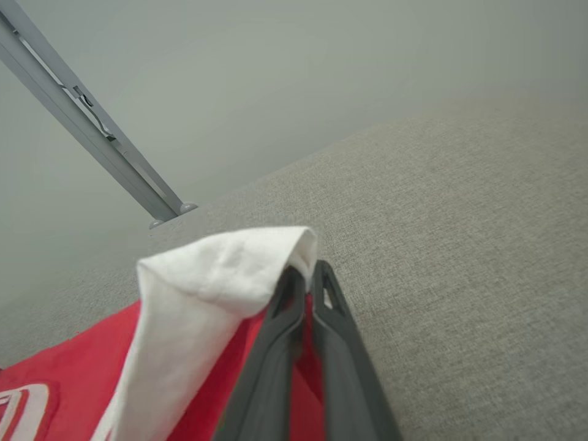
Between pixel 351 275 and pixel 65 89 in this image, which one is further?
pixel 65 89

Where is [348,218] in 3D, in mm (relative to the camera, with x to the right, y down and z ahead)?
(38, -1, 213)

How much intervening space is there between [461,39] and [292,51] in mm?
284

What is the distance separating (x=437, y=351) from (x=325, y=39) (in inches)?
19.83

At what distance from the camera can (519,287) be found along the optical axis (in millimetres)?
132

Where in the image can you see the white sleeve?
(199, 294)

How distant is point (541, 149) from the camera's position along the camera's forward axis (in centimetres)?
19.4

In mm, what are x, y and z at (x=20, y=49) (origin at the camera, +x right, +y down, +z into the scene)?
(-402, -251, 454)

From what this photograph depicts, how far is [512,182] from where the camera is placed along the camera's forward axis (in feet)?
0.594

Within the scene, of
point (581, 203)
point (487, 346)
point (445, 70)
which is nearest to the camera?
point (487, 346)

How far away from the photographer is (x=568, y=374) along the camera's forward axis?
102 mm

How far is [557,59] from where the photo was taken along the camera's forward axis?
53.8 cm

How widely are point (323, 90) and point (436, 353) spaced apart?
0.502 metres

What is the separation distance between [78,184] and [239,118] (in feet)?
1.087

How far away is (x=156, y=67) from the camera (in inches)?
19.51

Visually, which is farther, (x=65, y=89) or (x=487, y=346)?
(x=65, y=89)

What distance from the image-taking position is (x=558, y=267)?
132 millimetres

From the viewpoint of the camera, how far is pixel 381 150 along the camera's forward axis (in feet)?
0.894
